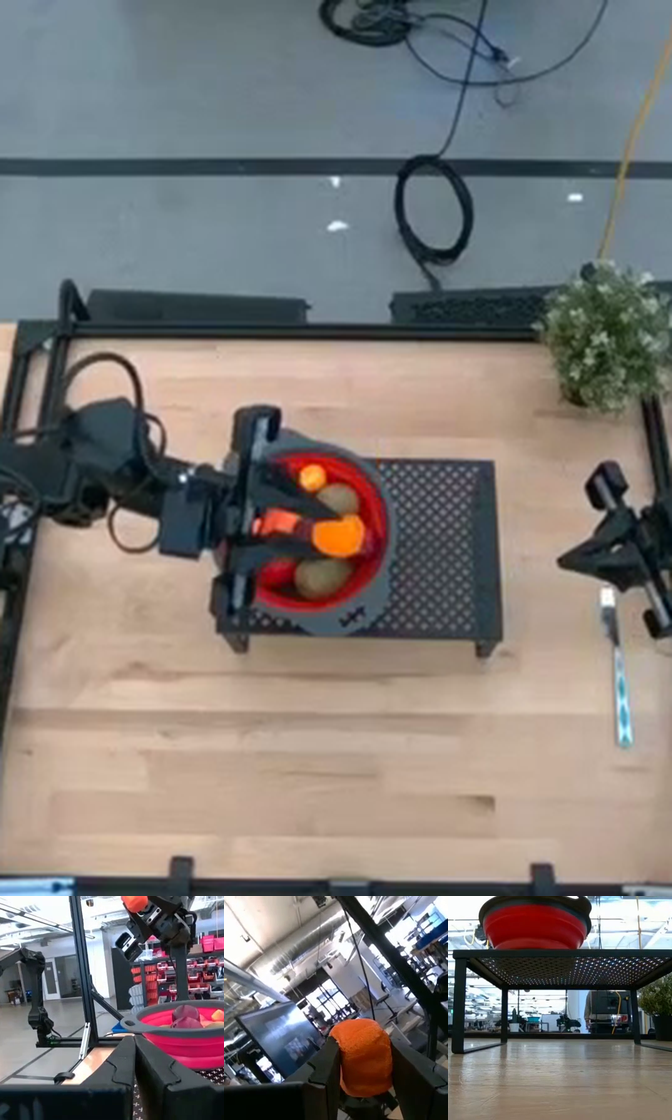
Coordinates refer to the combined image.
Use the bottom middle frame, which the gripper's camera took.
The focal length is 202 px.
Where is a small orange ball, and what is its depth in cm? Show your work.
Pixel: (360, 1056)
Edge pixels: (356, 1019), (372, 1095)
Size in pixels = √((372 - 356)² + (1095 - 1019)²) = 78 px
Actual size ≈ 3.9 cm
Depth = focal length · actual size / size in pixels = 202 · 3.9 / 78 = 10.1 cm
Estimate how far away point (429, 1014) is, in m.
0.582
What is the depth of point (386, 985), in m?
5.127
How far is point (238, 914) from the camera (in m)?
2.950
